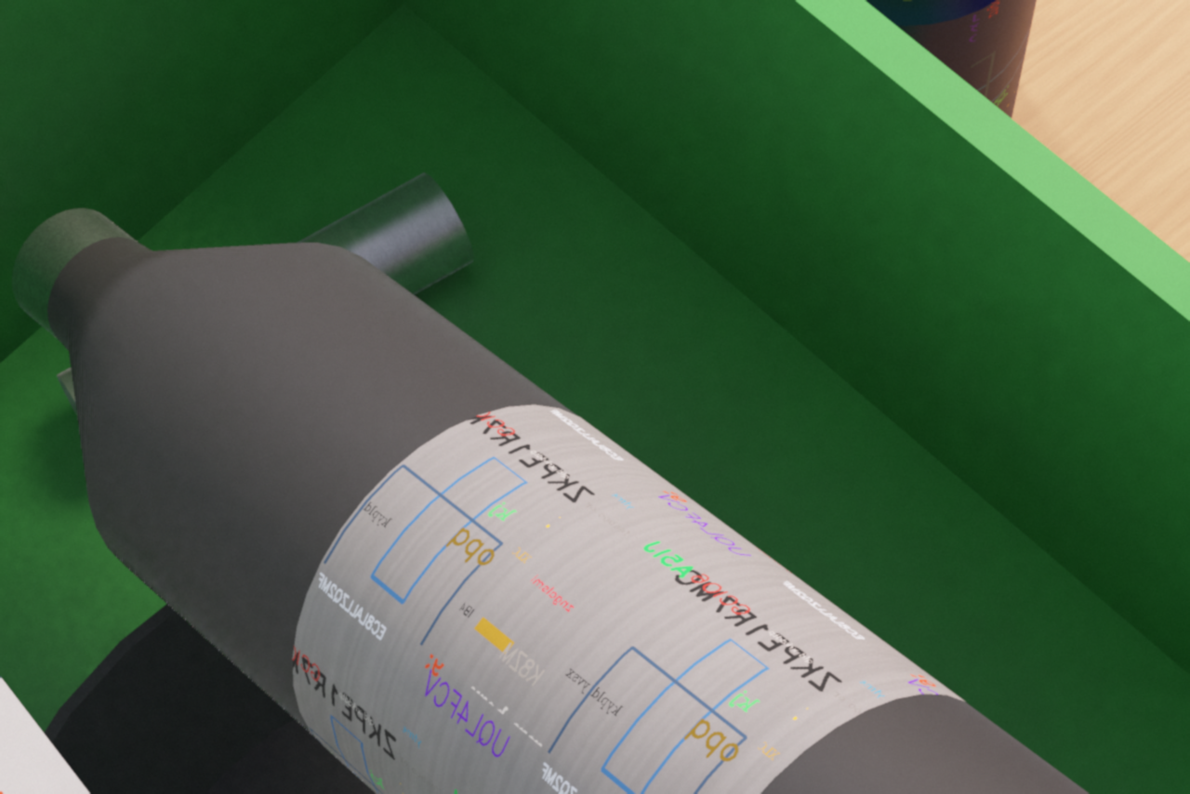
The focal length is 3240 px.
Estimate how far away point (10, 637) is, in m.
0.829
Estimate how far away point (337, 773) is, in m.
0.784
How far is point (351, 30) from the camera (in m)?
0.886
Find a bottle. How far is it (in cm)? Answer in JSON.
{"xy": [457, 549], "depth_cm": 63.6}
